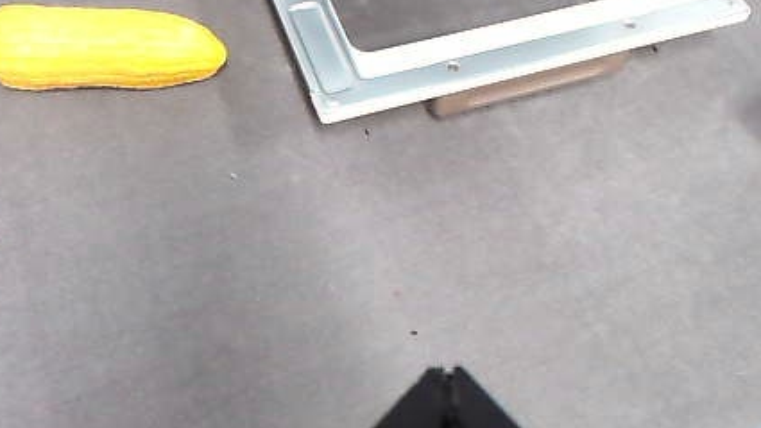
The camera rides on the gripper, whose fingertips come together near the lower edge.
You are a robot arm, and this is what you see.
Alignment to the yellow corn cob at 31,45, two components please: lateral and vertical. Answer: Needs 0.233 m to the left and 0.008 m up to point at the yellow corn cob at 31,45.
What's the range from the camera to the yellow corn cob at 31,45? Answer: 0.458 m or so.
